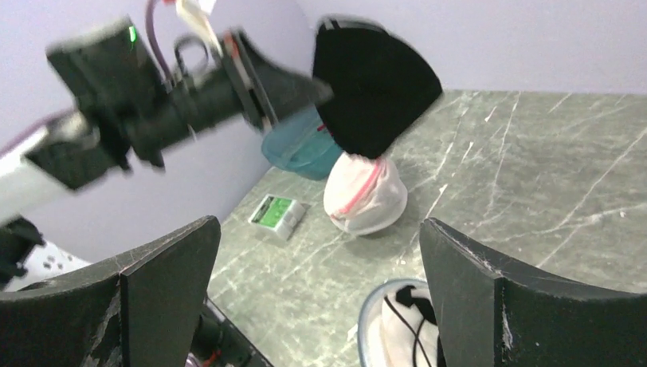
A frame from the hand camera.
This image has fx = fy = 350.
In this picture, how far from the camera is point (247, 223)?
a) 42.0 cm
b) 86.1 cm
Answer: b
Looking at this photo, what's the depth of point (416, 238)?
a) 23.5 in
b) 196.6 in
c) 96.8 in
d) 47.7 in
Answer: a
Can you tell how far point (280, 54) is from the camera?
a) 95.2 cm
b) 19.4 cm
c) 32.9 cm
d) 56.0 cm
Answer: a
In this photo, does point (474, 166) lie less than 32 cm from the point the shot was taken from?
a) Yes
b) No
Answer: b
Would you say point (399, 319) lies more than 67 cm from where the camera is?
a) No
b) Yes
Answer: a
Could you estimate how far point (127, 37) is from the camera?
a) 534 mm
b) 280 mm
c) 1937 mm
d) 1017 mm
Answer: b
